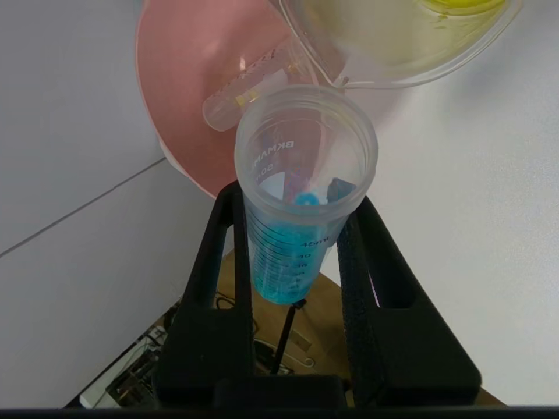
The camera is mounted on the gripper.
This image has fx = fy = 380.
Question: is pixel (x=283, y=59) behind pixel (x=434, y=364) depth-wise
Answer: yes

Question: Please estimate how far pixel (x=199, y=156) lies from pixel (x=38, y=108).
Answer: 128 mm

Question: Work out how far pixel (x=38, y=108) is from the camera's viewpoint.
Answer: 274 mm

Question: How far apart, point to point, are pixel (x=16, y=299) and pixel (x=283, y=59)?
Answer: 346 mm

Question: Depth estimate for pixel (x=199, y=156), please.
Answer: 286 mm

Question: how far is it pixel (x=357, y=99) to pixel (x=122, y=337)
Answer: 554 mm

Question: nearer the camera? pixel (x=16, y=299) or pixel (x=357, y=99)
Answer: pixel (x=357, y=99)

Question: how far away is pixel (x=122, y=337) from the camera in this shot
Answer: 612 mm

